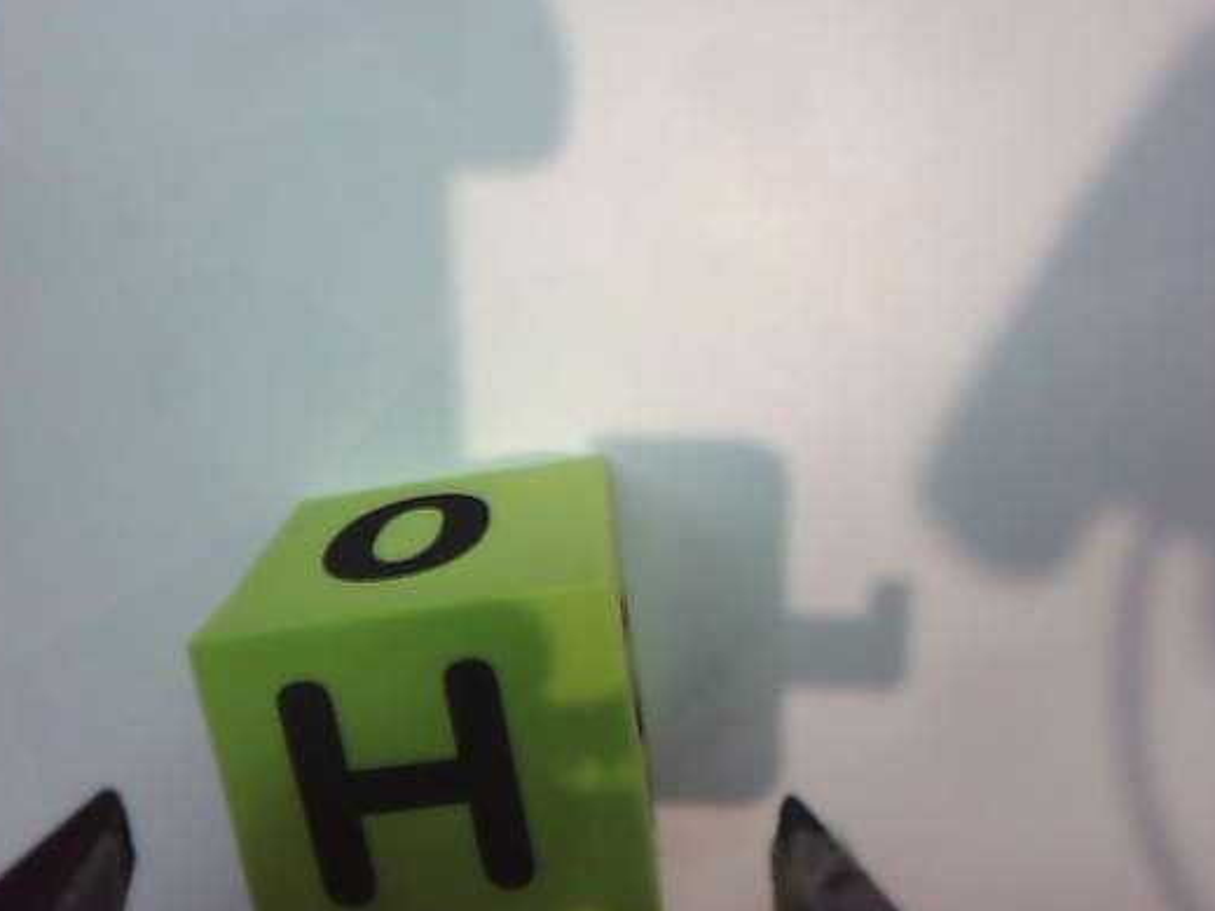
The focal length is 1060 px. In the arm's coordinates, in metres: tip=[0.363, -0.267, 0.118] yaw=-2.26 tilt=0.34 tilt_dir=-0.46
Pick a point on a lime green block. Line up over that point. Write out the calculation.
Lime green block: pixel (417, 677)
Where the gripper would land: (484, 708)
Gap right in the picture ≈ -0.008 m
Gap up in the picture ≈ 0.004 m
Picture right, in the arm's axes = (cos(yaw), sin(yaw)) = (cos(-2.26), sin(-2.26)) = (-0.636, -0.772)
Picture up, in the arm's axes = (-sin(yaw), cos(yaw)) = (0.772, -0.636)
Move = gap right * picture right + gap up * picture up = -0.008 * (-0.636, -0.772) + 0.004 * (0.772, -0.636) = (0.008, 0.004) m
Goal = tip + move = (0.363, -0.267) + (0.008, 0.004) = (0.371, -0.263) m
Length of the move = sqrt(0.008^2 + 0.004^2) = 0.009 m
Lined up before moving (within 0.02 m)? 0.009 < 0.02, so yes
